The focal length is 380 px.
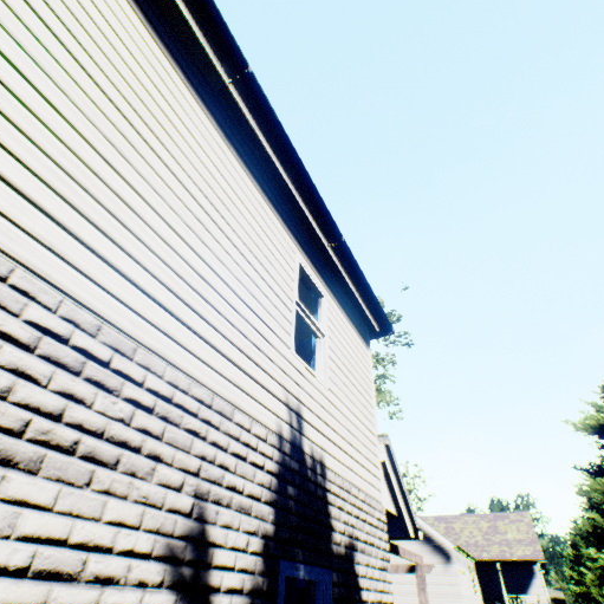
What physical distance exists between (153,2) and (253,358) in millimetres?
3431

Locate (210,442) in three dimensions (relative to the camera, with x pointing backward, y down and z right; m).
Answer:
(-2.63, 0.99, -0.64)

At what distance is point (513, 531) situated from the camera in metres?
34.8

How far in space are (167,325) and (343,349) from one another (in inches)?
148

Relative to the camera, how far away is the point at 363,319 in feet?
24.5

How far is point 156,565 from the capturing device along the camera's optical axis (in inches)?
78.0

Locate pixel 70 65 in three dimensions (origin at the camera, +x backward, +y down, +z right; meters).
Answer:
(-2.40, -1.50, -1.48)

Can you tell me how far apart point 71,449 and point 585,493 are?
3053 centimetres

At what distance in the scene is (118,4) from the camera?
9.99 ft

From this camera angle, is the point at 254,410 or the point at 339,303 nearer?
the point at 254,410

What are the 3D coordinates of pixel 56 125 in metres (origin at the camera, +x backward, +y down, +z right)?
(-2.17, -1.02, -1.43)

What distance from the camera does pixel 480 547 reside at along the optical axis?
3379 cm

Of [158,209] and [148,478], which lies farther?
[158,209]

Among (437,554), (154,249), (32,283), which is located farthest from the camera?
(437,554)

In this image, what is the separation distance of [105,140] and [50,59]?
1.62ft

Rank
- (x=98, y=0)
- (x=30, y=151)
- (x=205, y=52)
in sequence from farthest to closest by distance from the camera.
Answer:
(x=205, y=52) → (x=98, y=0) → (x=30, y=151)

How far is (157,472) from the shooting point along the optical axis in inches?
84.8

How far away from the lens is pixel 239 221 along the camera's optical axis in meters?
3.92

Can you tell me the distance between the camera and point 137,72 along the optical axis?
3.03 m

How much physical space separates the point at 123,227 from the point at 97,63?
4.02 ft

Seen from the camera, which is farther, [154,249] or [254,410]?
[254,410]

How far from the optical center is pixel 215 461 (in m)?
2.62

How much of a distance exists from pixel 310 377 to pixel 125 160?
2.96 metres
